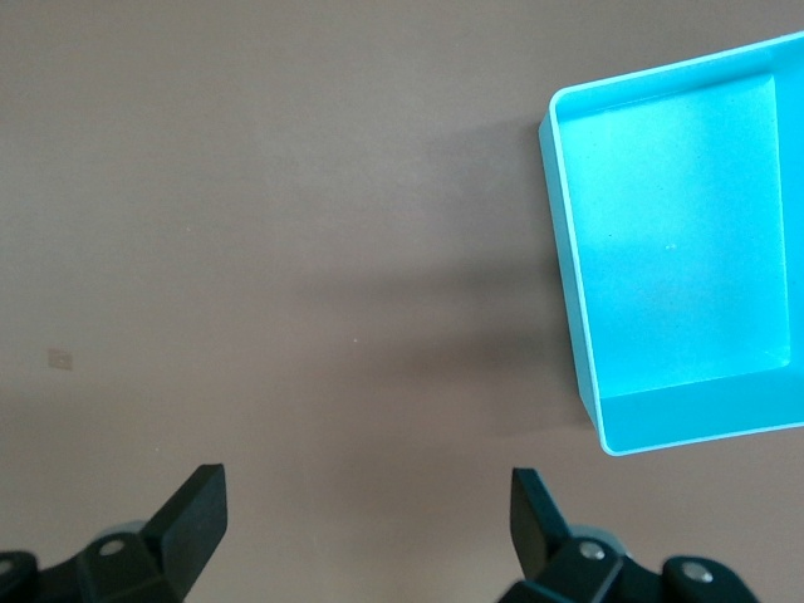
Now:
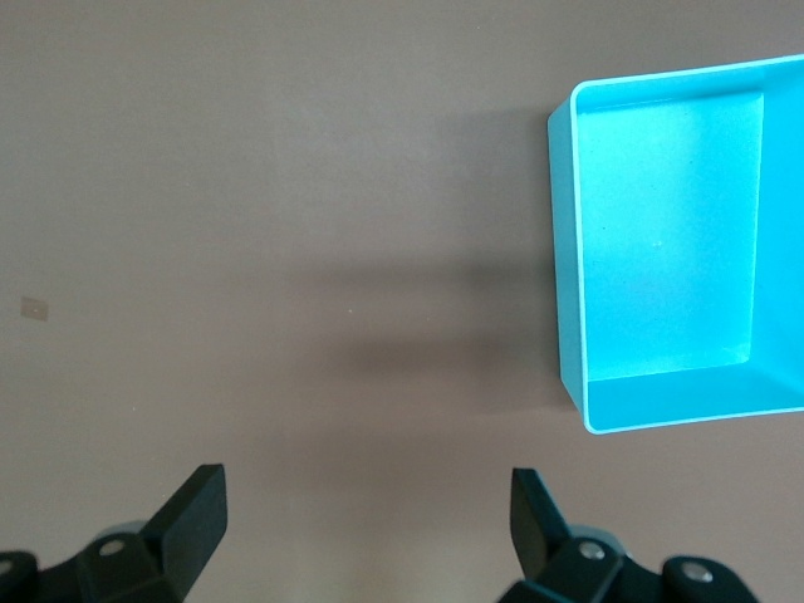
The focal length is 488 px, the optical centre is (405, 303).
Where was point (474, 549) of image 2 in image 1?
[504, 578]
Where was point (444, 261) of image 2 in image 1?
[444, 283]
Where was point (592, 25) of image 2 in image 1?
[575, 28]
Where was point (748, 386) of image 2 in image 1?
[787, 394]
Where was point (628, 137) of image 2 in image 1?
[627, 138]
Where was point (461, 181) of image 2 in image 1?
[455, 200]
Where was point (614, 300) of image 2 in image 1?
[630, 310]
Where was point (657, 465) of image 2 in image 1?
[696, 482]
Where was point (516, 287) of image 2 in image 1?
[523, 303]
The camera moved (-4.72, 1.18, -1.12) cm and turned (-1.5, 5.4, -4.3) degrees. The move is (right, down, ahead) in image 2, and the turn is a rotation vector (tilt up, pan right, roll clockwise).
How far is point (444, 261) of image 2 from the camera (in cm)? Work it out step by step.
Match in image 1: (444, 283)
Lens distortion: small
Corrected for the turn = (444, 283) rotated by (1.5, -5.4, 4.3) degrees = (400, 272)
Parallax in x = 400 - 444 = -44 px
Pixels from centre = 400 - 405 = -5 px
Depth = (focal length * move right - pixels from centre * move ahead) / parallax = (488 * (-4.72) - (-5) * (-1.12)) / (-44) = (-2303.36 - 5.6) / (-44) = -2308.96 / (-44) = 52.5 cm
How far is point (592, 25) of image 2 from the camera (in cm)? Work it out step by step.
Match in image 1: (575, 28)
Lens distortion: small
Corrected for the turn = (575, 28) rotated by (1.5, -5.4, 4.3) degrees = (547, 31)
Parallax in x = 547 - 592 = -45 px
Pixels from centre = 547 - 405 = 142 px
Depth = (focal length * move right - pixels from centre * move ahead) / parallax = (488 * (-4.72) - 142 * (-1.12)) / (-45) = (-2303.36 - (-159.04)) / (-45) = -2144.32 / (-45) = 47.7 cm
